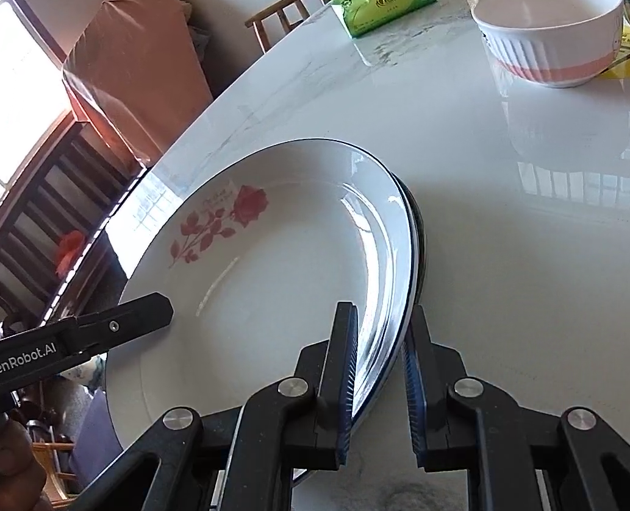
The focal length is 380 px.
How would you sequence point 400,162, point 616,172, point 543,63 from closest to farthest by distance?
point 616,172, point 543,63, point 400,162

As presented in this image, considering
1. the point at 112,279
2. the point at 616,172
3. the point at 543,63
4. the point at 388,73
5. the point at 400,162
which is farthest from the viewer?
the point at 112,279

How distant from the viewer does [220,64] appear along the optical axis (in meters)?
2.257

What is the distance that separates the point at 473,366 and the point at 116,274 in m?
2.311

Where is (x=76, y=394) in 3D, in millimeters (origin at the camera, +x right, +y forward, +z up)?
(-1403, 1745, -818)

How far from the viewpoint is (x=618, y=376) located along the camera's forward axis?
0.107 m

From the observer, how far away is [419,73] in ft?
1.009

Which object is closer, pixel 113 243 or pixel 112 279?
pixel 113 243

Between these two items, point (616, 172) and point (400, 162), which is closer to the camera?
point (616, 172)

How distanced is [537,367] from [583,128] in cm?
15.0

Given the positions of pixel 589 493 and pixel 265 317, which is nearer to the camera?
pixel 589 493

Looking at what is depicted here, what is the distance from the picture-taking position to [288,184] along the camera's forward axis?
19.5 centimetres

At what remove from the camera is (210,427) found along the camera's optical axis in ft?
0.252

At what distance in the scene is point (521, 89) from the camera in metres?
0.223

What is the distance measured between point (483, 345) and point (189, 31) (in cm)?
232.0

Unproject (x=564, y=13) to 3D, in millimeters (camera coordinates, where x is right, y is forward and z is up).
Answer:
(189, 199, 189)

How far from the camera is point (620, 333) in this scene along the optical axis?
11.5cm

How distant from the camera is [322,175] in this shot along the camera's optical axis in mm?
181

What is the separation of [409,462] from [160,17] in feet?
7.756

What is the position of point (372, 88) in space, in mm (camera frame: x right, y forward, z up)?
(52, 334, 161)

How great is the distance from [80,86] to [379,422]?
2.437 metres

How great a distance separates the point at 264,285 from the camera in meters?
0.187

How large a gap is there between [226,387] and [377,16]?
45.9cm
